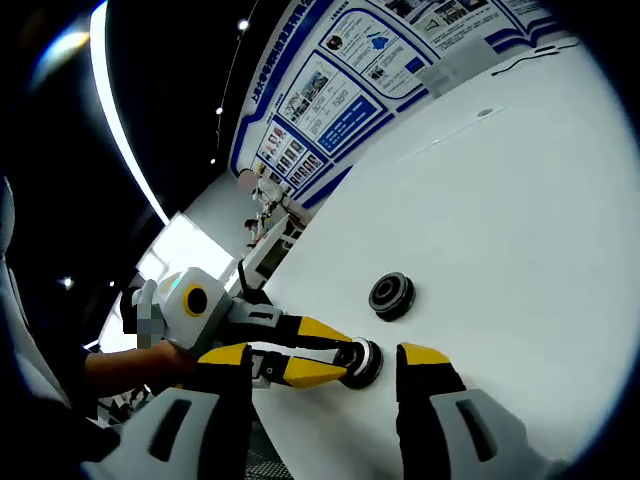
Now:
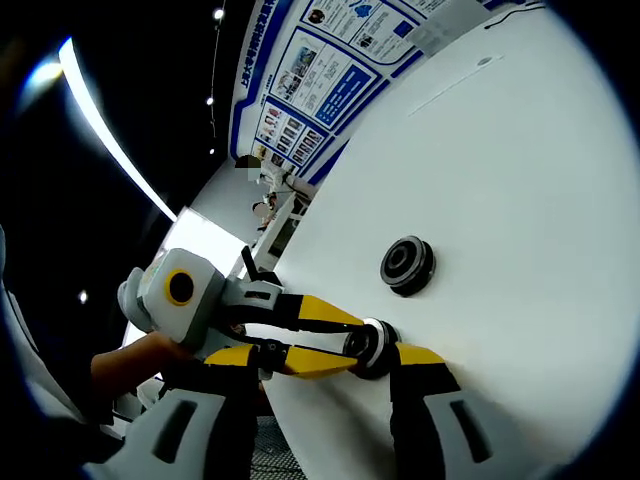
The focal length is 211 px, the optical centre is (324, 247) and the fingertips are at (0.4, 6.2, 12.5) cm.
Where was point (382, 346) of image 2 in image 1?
[367, 360]
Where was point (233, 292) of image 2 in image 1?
[239, 311]
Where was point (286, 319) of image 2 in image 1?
[286, 336]
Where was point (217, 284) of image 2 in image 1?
[226, 303]
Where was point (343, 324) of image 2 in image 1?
[335, 340]
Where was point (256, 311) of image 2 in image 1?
[260, 329]
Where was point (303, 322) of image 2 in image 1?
[301, 338]
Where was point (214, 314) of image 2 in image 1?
[220, 328]
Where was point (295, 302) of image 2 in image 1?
[295, 322]
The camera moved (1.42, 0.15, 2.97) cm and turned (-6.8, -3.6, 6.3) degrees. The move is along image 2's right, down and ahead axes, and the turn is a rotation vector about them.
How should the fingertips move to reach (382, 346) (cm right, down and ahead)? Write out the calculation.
In image 1: (367, 360)
Lens distortion: too large to triangulate
Estimated depth: about 11.5 cm
Right of the camera: about 3.6 cm
Down from the camera: about 6.0 cm
Offset = (right, down, depth) - fingertips = (3.6, 6.0, 11.5) - (0.4, 6.2, 12.5) = (3.2, -0.2, -1.0) cm
Would the fingertips close on that exact spot? maybe
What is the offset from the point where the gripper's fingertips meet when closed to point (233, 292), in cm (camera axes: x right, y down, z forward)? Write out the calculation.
In image 1: (239, 311)
Lens distortion: small
Corrected for the turn = (239, 311) rotated by (6.8, 3.6, -6.3) degrees = (262, 291)
Disparity in x = 262 - 233 = 29 px
Pixels from centre = 262 - 324 = -62 px
Depth = (focal length * move right - pixels from centre * move ahead) / disparity = (211 * 1.42 - (-62) * 2.97) / 29 = (299.62 - (-184.14)) / 29 = 483.76 / 29 = 16.7 cm
Right of the camera: about -7.8 cm
Down from the camera: about 3.8 cm
Offset = (right, down, depth) - fingertips = (-7.8, 3.8, 16.7) - (0.4, 6.2, 12.5) = (-8.2, -2.4, 4.2) cm
Would the fingertips close on that exact spot? no
